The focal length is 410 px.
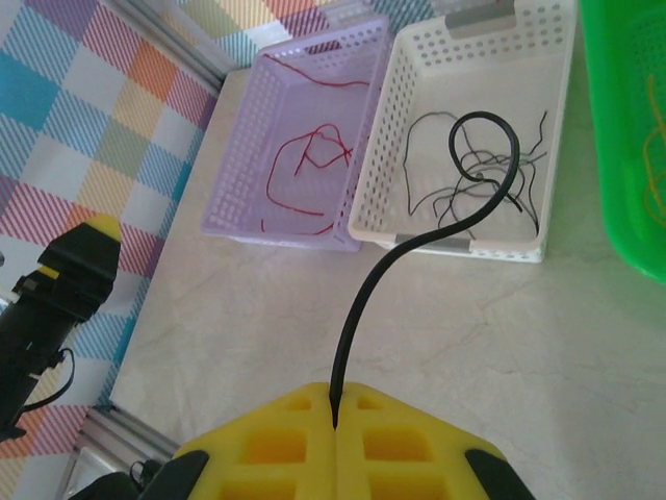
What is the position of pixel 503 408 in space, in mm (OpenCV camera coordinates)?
(177, 159, 410)

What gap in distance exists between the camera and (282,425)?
7.2 centimetres

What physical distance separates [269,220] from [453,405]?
39.3 cm

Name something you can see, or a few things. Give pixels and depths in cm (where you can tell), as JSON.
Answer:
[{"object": "white tray", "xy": [458, 243], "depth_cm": 40.2}, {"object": "orange-yellow cable", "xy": [650, 172]}, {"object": "green bin", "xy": [614, 125], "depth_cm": 35.1}, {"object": "table", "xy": [467, 333], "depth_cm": 45.1}]

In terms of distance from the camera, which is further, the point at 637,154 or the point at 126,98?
the point at 126,98

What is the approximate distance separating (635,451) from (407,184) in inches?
14.16

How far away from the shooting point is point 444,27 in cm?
50.9

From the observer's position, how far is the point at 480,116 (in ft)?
1.671

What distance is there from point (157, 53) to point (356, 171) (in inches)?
22.31

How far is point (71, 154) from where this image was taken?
707mm

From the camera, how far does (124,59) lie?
0.767 metres

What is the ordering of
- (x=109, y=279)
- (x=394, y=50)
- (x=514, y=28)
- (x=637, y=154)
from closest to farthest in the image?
1. (x=109, y=279)
2. (x=637, y=154)
3. (x=514, y=28)
4. (x=394, y=50)

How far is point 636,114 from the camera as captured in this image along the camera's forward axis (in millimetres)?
421

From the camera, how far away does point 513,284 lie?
0.442 meters

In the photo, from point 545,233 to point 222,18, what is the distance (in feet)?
2.220

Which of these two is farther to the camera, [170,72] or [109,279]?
[170,72]

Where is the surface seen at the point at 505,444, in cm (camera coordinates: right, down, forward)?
(17.5, 19.0, 40.0)

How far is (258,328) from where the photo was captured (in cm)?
61.4
